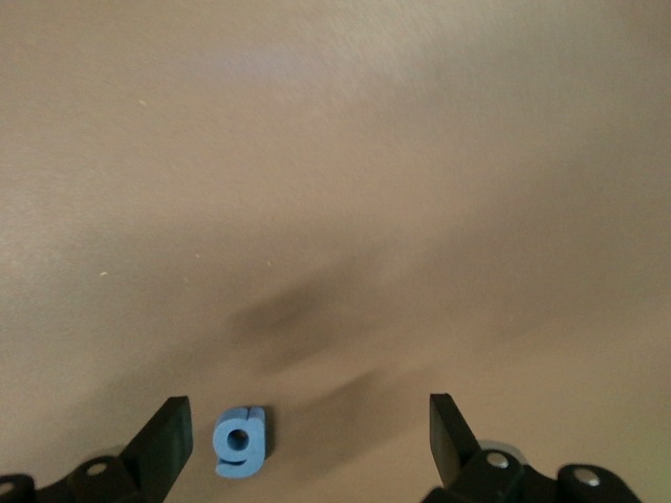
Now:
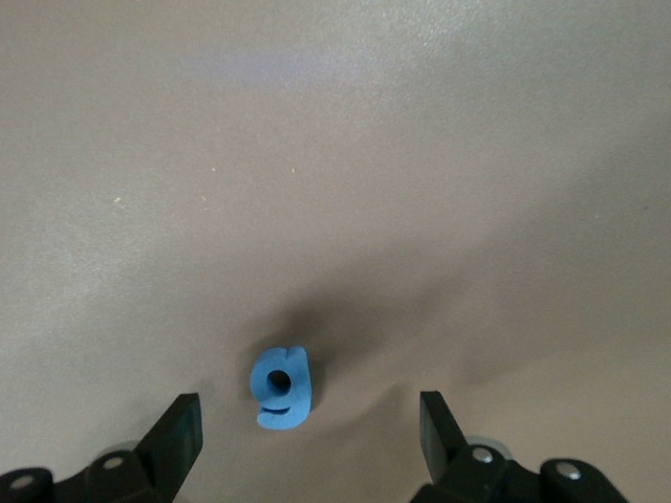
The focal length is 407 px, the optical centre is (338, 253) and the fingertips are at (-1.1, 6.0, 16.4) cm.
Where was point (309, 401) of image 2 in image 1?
[264, 455]
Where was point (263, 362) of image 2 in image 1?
[226, 421]
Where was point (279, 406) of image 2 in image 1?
[237, 458]
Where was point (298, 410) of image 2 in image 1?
[253, 461]
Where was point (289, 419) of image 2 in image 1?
[246, 469]
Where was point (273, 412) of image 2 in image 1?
[231, 463]
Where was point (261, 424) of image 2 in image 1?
[219, 473]
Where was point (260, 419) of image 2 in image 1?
[218, 469]
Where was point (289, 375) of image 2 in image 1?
[248, 433]
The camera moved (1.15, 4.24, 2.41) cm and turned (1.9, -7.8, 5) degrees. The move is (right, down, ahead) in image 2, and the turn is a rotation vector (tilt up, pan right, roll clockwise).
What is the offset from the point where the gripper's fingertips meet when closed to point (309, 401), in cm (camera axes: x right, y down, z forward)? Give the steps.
In image 1: (264, 455)
Lens distortion: small
With the camera's turn undone = (264, 455) rotated by (-1.9, 7.8, -5) degrees = (338, 473)
Parallax in y = 473 - 401 = 72 px
Pixels from centre = 473 - 253 = 220 px
Depth = (focal length * move down - pixels from centre * move ahead) / parallax = (407 * 4.24 - 220 * 2.41) / 72 = (1725.68 - 530.2) / 72 = 1195.48 / 72 = 16.6 cm
Right of the camera = (x - centre x) * depth / focal length = (309 - 338) * 16.6 / 407 = -1.2 cm
Down from the camera = (y - centre y) * depth / focal length = (401 - 253) * 16.6 / 407 = 6.0 cm
From the fingertips = (right, down, depth) - fingertips = (-1.2, 6.0, 16.6) - (-1.1, 6.0, 16.4) = (-0.1, 0.0, 0.2) cm
If I closed now, would that point be between the fingertips? yes
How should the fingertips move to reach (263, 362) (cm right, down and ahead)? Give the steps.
In image 1: (226, 421)
Lens distortion: small
With the camera's turn undone = (226, 421) rotated by (-1.9, 7.8, -5) degrees = (298, 439)
Parallax in y = 439 - 362 = 77 px
Pixels from centre = 439 - 253 = 186 px
Depth = (focal length * move down - pixels from centre * move ahead) / parallax = (407 * 4.24 - 186 * 2.41) / 77 = (1725.68 - 448.26) / 77 = 1277.42 / 77 = 16.6 cm
Right of the camera = (x - centre x) * depth / focal length = (263 - 338) * 16.6 / 407 = -3.1 cm
Down from the camera = (y - centre y) * depth / focal length = (362 - 253) * 16.6 / 407 = 4.4 cm
From the fingertips = (right, down, depth) - fingertips = (-3.1, 4.4, 16.6) - (-1.1, 6.0, 16.4) = (-2.0, -1.6, 0.2) cm
If I closed now, would that point be between the fingertips? maybe
